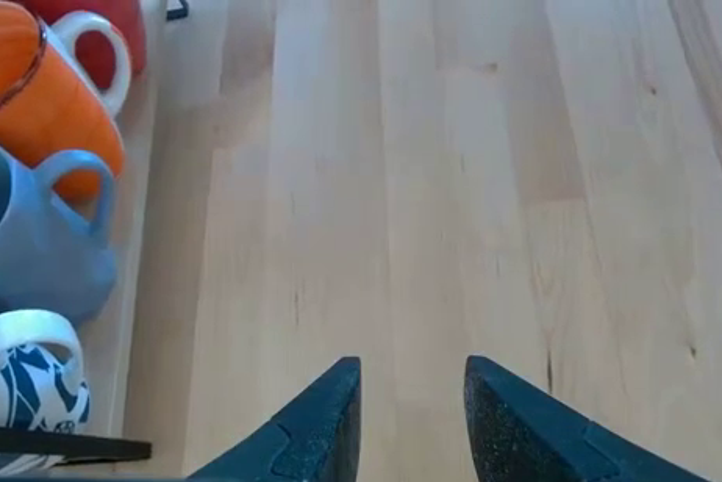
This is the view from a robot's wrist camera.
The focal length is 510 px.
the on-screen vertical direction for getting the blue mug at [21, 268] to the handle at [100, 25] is up
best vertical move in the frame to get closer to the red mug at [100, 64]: up
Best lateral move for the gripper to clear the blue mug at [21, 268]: right.
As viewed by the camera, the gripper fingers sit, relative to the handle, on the right.
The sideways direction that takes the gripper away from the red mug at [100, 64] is right.
